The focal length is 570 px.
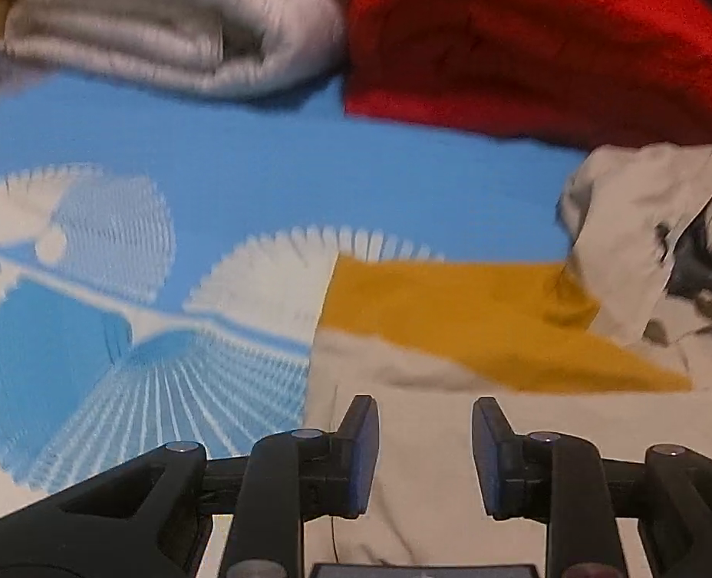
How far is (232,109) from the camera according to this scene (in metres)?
0.667

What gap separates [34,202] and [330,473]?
1.668 ft

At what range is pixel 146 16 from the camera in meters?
0.657

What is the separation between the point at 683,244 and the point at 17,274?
0.583 meters

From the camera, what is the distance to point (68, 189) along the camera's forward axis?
50.8cm

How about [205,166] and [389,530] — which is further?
[205,166]

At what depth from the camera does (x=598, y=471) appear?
0.086 metres

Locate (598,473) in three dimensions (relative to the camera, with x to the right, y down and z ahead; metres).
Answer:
(0.040, 0.031, 0.086)

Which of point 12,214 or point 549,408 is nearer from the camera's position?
point 549,408

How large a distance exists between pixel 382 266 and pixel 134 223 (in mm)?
231

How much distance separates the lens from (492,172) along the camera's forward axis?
615mm

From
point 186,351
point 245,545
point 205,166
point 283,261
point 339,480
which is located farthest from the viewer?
point 205,166

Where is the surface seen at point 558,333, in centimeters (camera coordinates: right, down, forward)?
(13.4, 3.1, 36.3)

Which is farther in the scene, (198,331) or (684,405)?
(198,331)

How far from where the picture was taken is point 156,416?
336 millimetres

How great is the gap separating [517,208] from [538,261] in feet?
0.288

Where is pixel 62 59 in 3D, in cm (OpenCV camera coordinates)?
(-44.3, -32.9, 71.4)

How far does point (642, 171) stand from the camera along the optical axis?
48.5cm

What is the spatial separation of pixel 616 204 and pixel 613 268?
0.072 metres

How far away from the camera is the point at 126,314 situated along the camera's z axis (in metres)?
0.398

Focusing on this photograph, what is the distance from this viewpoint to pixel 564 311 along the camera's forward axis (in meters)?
0.397

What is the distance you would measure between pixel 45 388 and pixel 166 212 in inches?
8.28

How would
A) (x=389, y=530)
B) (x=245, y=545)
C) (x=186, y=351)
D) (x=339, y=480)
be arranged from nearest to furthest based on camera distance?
(x=245, y=545) → (x=339, y=480) → (x=389, y=530) → (x=186, y=351)
